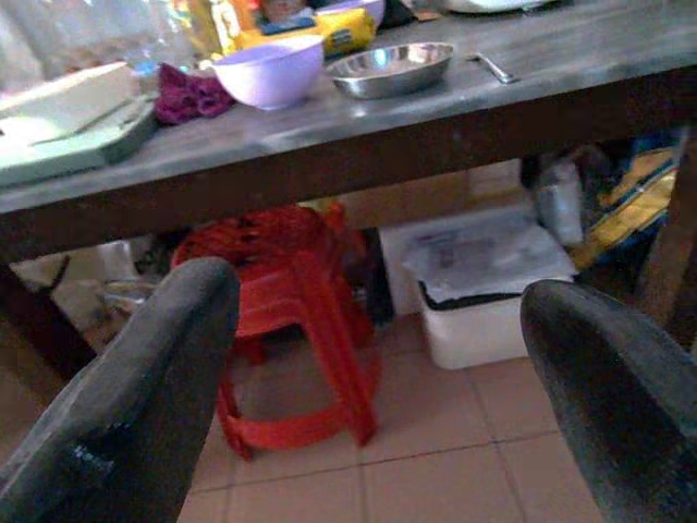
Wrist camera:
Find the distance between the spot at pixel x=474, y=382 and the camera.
1.041 m

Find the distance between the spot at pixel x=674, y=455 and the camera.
0.059 m

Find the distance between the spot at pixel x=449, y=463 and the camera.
0.898 m

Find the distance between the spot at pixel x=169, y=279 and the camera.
0.088 m

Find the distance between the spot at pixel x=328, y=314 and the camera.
0.809 m

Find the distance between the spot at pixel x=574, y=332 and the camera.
0.082 m

